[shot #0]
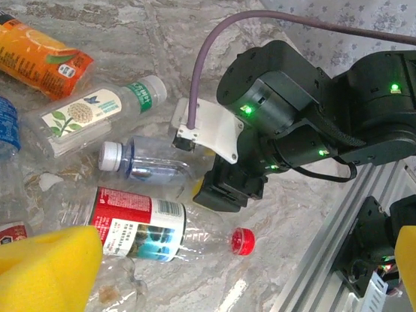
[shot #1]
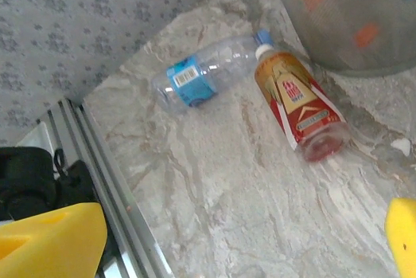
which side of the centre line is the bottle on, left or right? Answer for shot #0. Left
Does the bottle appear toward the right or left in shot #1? Right
